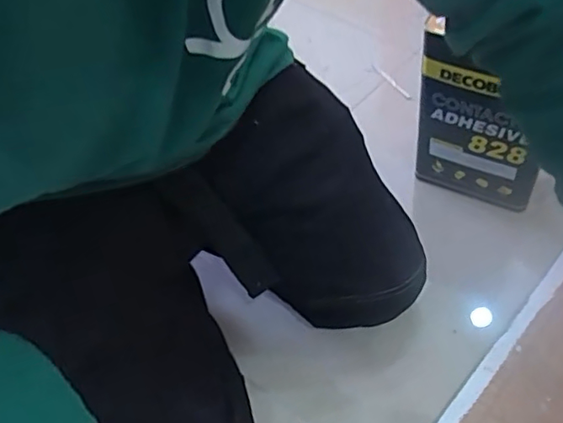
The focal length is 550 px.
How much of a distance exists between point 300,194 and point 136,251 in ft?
0.485

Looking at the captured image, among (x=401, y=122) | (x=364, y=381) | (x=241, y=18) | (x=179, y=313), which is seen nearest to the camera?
(x=241, y=18)

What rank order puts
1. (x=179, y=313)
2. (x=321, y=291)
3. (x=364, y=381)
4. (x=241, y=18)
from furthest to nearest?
(x=364, y=381) → (x=321, y=291) → (x=179, y=313) → (x=241, y=18)

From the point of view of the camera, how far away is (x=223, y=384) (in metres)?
0.497

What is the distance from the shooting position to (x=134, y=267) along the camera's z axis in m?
0.472

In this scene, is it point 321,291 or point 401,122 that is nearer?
point 321,291

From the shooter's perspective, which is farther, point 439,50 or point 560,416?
point 439,50

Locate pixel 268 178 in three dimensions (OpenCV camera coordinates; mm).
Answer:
(-8, -30, 522)

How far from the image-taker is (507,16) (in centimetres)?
23.3

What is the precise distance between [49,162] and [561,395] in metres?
0.516

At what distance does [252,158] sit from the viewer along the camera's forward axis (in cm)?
51.9

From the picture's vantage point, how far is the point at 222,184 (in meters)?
0.512

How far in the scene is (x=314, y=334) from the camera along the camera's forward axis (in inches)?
25.57

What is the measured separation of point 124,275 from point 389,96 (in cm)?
56.7

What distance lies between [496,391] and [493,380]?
0.47 inches

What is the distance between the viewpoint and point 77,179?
0.359 meters

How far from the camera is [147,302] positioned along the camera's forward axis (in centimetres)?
47.2

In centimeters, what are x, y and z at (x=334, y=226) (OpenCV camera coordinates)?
(5.4, 1.5, 52.9)

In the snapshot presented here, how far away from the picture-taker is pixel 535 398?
54.2cm

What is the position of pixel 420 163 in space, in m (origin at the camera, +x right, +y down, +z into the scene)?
(0.194, -0.066, 0.739)

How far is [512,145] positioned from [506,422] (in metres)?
0.315

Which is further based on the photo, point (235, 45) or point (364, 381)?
point (364, 381)

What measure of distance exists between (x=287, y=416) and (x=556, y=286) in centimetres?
34.6
